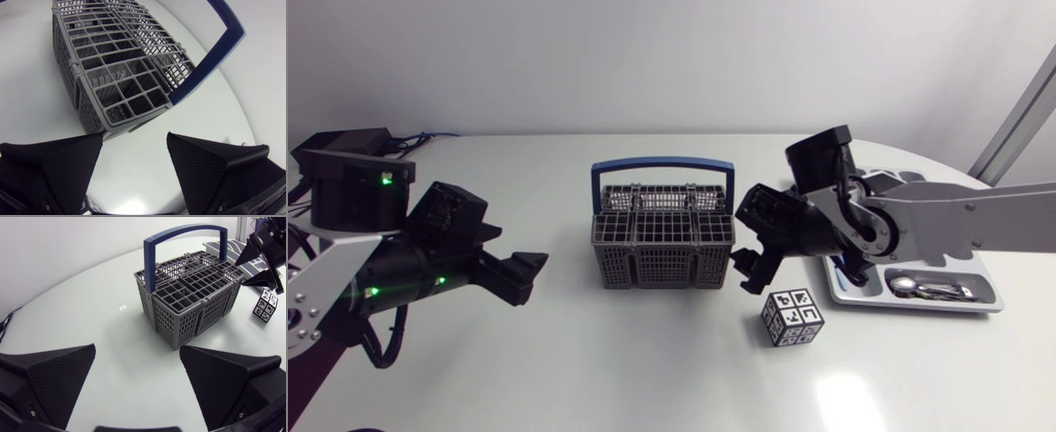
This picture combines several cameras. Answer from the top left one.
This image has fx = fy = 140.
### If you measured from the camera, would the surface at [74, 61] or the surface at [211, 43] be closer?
the surface at [74, 61]

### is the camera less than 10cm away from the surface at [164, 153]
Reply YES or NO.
NO

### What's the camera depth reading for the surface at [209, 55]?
7.1cm

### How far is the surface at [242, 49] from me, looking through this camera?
40.1cm

